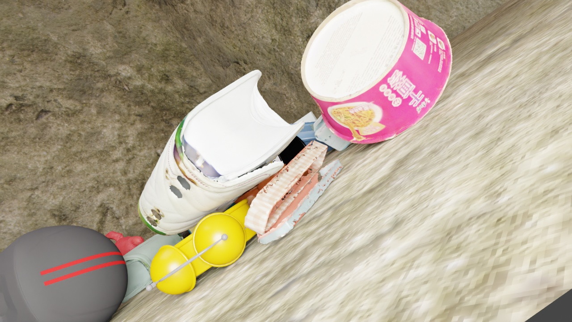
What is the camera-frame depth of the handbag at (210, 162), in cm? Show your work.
Opposite edges: (152, 230), (301, 122)
Physical size parallel to the image plane ≈ 20.3 cm
Size in the image = √((301 - 152)² + (230 - 122)²) = 184 px
Focal length ≈ 410 px
Depth = focal length × physical size / size in the image = 410 × 20.3 / 184 = 45.2 cm
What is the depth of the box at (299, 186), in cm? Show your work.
Opposite edges: (327, 146), (253, 230)
Physical size parallel to the image plane ≈ 12.1 cm
Size in the image = √((327 - 253)² + (230 - 146)²) = 112 px
Depth = focal length × physical size / size in the image = 410 × 12.1 / 112 = 44.3 cm
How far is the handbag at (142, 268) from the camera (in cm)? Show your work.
Opposite edges: (172, 235), (124, 302)
Physical size parallel to the image plane ≈ 14.9 cm
Size in the image = √((172 - 124)² + (302 - 235)²) = 82 px
Depth = focal length × physical size / size in the image = 410 × 14.9 / 82 = 74.5 cm
